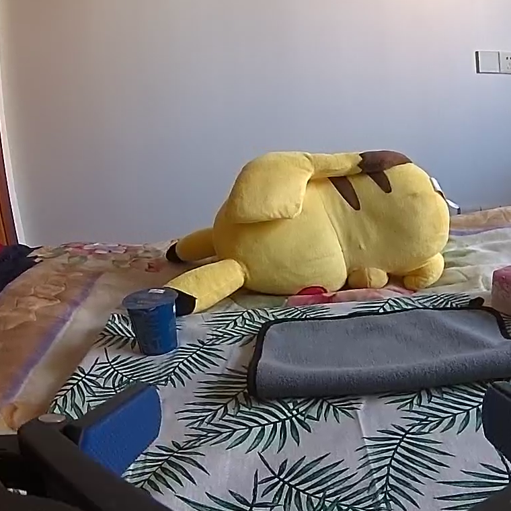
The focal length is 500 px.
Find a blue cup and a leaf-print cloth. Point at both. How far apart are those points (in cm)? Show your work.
Blue cup: pixel (150, 320), depth ≈ 54.4 cm
Leaf-print cloth: pixel (294, 451), depth ≈ 39.1 cm
Difference in the image plane ≈ 19.5 cm
Depth difference = 54.4 - 39.1 = 15.3 cm
Total distance = sqrt(difference in the image plane^2 + depth difference^2) = sqrt(19.5^2 + 15.3^2) = 24.8 cm
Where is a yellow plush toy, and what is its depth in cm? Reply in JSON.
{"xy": [327, 229], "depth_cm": 75.7}
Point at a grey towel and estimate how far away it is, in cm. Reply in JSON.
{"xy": [388, 354], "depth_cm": 52.3}
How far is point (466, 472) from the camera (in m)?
0.35
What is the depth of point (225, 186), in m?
1.75
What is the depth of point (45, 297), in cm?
70.3
